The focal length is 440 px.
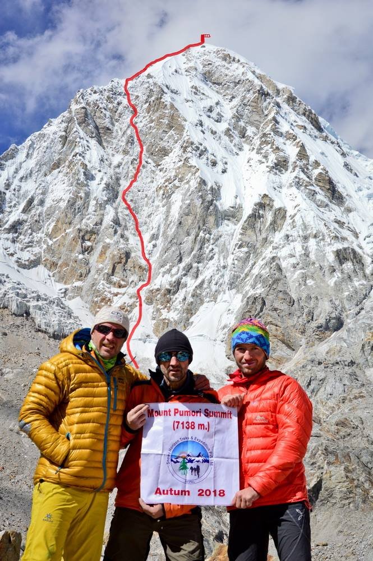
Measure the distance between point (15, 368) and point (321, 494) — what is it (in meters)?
31.3

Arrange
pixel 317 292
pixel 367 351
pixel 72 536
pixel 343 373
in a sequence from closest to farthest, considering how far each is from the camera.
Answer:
pixel 72 536, pixel 343 373, pixel 367 351, pixel 317 292

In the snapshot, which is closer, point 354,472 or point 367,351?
point 354,472

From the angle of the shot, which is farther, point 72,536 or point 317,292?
point 317,292

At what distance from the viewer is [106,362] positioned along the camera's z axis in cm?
516

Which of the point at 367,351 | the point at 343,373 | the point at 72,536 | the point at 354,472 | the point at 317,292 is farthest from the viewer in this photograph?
the point at 317,292

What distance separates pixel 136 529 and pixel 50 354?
49224 millimetres

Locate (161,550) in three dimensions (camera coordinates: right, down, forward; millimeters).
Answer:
(-742, 8116, 13219)

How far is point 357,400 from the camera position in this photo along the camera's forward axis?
36312 millimetres

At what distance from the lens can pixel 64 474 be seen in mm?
4641

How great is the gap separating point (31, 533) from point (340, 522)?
56.0 ft

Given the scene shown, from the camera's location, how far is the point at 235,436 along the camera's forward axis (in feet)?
16.3

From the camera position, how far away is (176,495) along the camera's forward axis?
188 inches

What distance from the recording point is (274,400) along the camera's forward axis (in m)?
5.00

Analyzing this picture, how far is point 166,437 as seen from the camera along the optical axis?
193 inches

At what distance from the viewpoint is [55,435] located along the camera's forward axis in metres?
4.66

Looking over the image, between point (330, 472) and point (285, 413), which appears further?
point (330, 472)

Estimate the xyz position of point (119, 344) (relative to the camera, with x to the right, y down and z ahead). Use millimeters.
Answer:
(-800, 763, 5227)

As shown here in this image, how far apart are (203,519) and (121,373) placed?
1429 centimetres

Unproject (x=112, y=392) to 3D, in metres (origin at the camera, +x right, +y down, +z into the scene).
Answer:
(-0.84, 1.28, 5.02)

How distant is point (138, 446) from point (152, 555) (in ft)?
32.6

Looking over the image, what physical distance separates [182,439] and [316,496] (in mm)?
18523

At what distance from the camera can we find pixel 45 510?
4551 millimetres
